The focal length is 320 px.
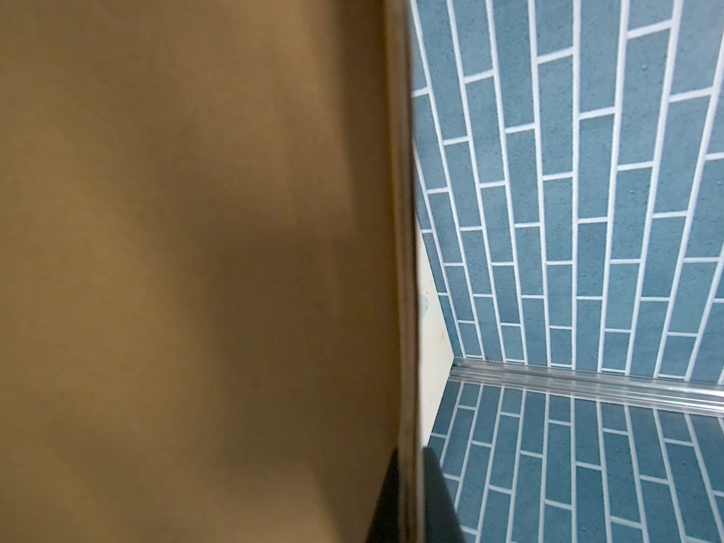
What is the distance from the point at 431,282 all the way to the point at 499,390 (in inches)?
10.49

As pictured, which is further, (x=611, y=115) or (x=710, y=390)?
(x=710, y=390)

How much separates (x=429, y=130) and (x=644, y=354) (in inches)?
18.72

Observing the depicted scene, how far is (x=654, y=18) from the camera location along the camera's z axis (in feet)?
0.899

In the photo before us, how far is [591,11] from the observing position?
295mm

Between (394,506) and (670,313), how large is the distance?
55.6 cm

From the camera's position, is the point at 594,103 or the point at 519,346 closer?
the point at 594,103

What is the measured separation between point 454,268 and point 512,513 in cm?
35.9

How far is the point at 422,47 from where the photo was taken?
39.0 cm

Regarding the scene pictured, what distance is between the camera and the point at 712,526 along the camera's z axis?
34.4 cm

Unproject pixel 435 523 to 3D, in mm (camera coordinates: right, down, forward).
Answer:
(15, 48, 64)

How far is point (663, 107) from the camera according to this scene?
0.989 ft

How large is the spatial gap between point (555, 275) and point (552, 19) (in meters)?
0.308

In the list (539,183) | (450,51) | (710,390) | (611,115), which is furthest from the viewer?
(710,390)

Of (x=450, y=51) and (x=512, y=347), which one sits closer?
(x=450, y=51)

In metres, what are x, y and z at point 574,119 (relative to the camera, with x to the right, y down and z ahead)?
(0.247, -0.165, 0.347)

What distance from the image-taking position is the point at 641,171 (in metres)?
0.339

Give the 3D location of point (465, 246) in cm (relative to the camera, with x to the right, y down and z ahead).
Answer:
(17.2, -3.7, 51.2)

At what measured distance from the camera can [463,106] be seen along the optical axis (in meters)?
0.401

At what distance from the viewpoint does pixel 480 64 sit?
14.46 inches

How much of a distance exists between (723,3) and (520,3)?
17.3 cm

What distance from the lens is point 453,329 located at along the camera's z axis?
633mm

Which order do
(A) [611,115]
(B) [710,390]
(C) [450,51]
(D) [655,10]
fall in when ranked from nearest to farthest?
1. (D) [655,10]
2. (A) [611,115]
3. (C) [450,51]
4. (B) [710,390]
